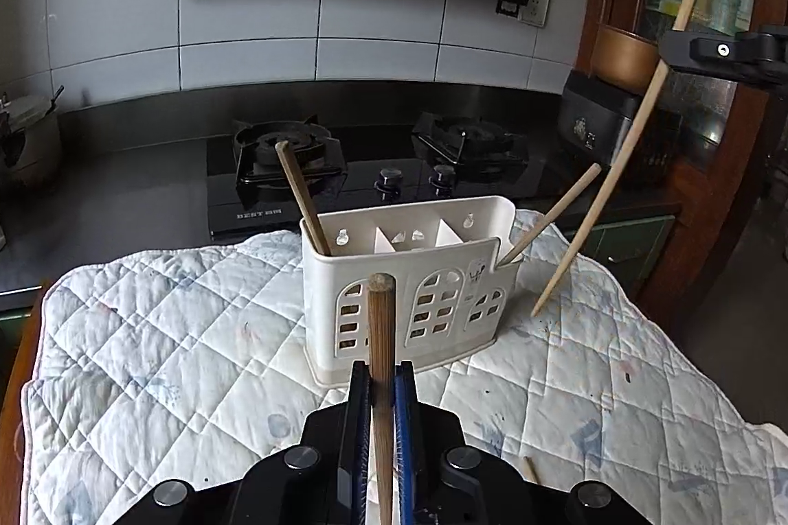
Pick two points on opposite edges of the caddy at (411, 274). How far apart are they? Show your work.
Physical size ≈ 15.4 cm
Edge pixels: (404, 205), (421, 369)
Size in pixels = √((421 - 404)² + (369 - 205)²) = 165 px
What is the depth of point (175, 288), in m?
0.454
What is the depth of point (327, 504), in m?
0.070
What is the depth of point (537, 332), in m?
0.456
